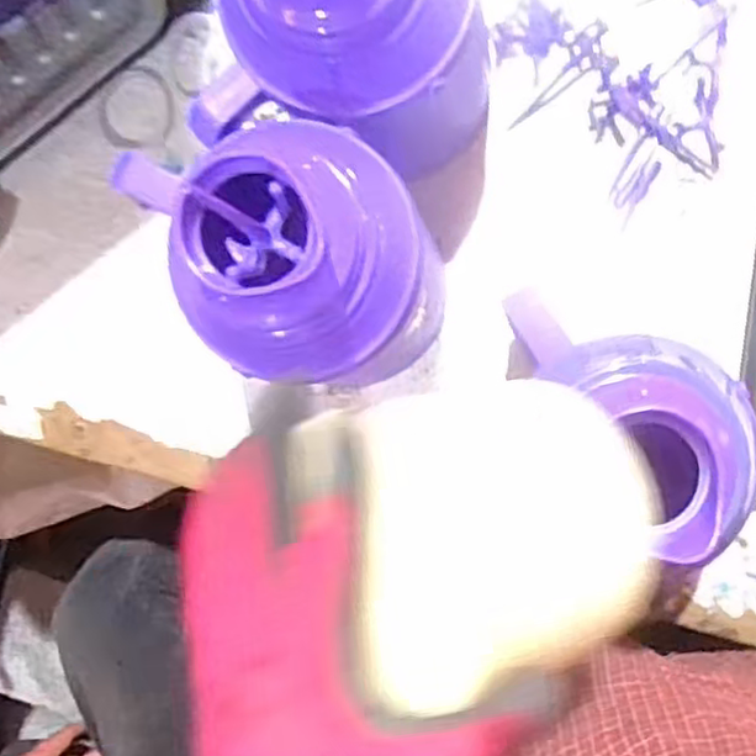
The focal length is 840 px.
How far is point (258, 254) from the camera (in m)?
0.464
